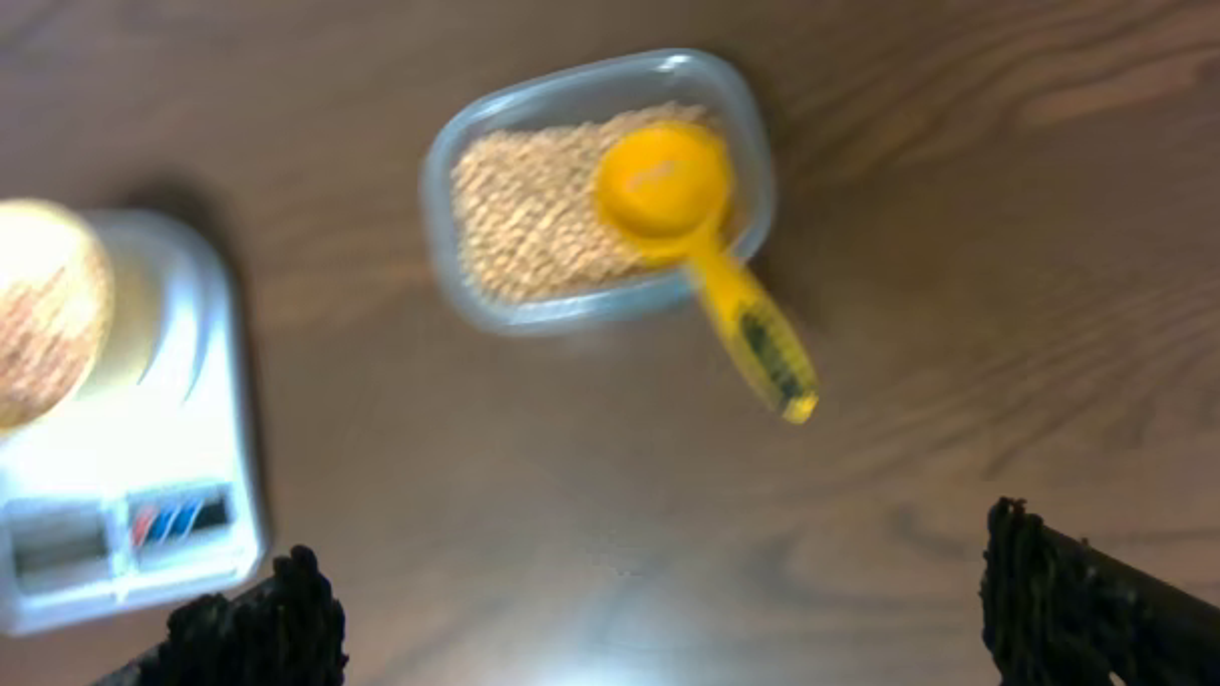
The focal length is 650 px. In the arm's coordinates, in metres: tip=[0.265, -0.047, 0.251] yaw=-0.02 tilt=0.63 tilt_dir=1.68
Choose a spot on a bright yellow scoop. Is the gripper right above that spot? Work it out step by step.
Bright yellow scoop: at (663, 191)
Spot straight below the gripper: (681, 518)
Error right in the picture ≈ -0.006 m
Error up in the picture ≈ 0.156 m
Picture right, in the arm's axes = (cos(yaw), sin(yaw)) = (cos(-0.02), sin(-0.02)) = (1.000, -0.020)
Picture up, in the arm's axes = (-sin(yaw), cos(yaw)) = (0.020, 1.000)
Move = error right * picture right + error up * picture up = -0.006 * (1.000, -0.020) + 0.156 * (0.020, 1.000) = (-0.003, 0.156) m
New position = tip + move = (0.265, -0.047) + (-0.003, 0.156) = (0.262, 0.109) m
Distance to move = sqrt((-0.003)^2 + 0.156^2) = 0.156 m
Lined up (within 0.02 m)? 0.156 >= 0.02, so no
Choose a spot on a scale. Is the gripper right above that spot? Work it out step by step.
Scale: at (131, 514)
Spot straight below the gripper: (681, 518)
Error right in the picture ≈ -0.308 m
Error up in the picture ≈ -0.002 m
Picture right, in the arm's axes = (cos(yaw), sin(yaw)) = (cos(-0.02), sin(-0.02)) = (1.000, -0.020)
Picture up, in the arm's axes = (-sin(yaw), cos(yaw)) = (0.020, 1.000)
Move = error right * picture right + error up * picture up = -0.308 * (1.000, -0.020) + (-0.002) * (0.020, 1.000) = (-0.308, 0.004) m
New position = tip + move = (0.265, -0.047) + (-0.308, 0.004) = (-0.043, -0.043) m
Distance to move = sqrt((-0.308)^2 + 0.004^2) = 0.308 m
Lined up (within 0.02 m)? 0.308 >= 0.02, so no
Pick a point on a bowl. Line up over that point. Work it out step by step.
Bowl: at (586, 93)
Spot straight below the gripper: (681, 518)
Error right in the picture ≈ -0.044 m
Error up in the picture ≈ 0.208 m
Picture right, in the arm's axes = (cos(yaw), sin(yaw)) = (cos(-0.02), sin(-0.02)) = (1.000, -0.020)
Picture up, in the arm's axes = (-sin(yaw), cos(yaw)) = (0.020, 1.000)
Move = error right * picture right + error up * picture up = -0.044 * (1.000, -0.020) + 0.208 * (0.020, 1.000) = (-0.040, 0.209) m
New position = tip + move = (0.265, -0.047) + (-0.040, 0.209) = (0.225, 0.162) m
Distance to move = sqrt((-0.040)^2 + 0.209^2) = 0.213 m
Lined up already (within 0.02 m)? 0.213 >= 0.02, so no
